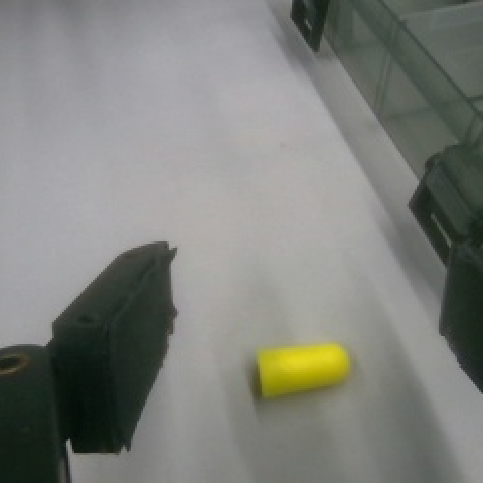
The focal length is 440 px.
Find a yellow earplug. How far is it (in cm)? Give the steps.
Location: (302, 369)
Endpoints: (257, 375), (351, 364)
Size in the image = sqrt((351 - 257)^2 + (375 - 364)^2) = 95 px
Actual size: about 2.5 cm
Distance = focal length * actual size / size in the image = 440 * 2.5 / 95 = 11.6 cm
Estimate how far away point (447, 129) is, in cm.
12.2
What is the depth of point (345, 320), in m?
0.131
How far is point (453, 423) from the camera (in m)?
0.115
